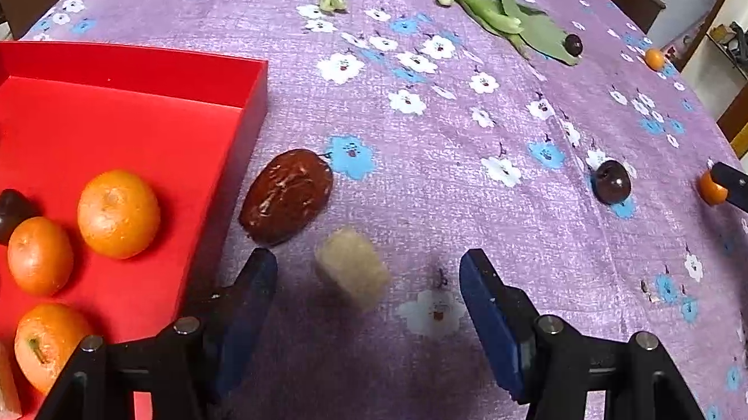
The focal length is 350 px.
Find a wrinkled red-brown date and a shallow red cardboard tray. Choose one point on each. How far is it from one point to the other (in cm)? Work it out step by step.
Wrinkled red-brown date: at (289, 193), depth ≈ 13.4 cm
Shallow red cardboard tray: at (143, 111), depth ≈ 16.6 cm
Gap in the image plane ≈ 10.4 cm
Depth gap = 16.6 - 13.4 = 3.2 cm
Total distance = √(gap in the image plane² + depth gap²) = √(10.4² + 3.2²) = 10.9 cm
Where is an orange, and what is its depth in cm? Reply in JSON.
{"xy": [118, 206], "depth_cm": 10.4}
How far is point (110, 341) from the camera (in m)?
0.095
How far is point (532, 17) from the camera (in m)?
0.343
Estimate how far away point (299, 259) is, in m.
0.138
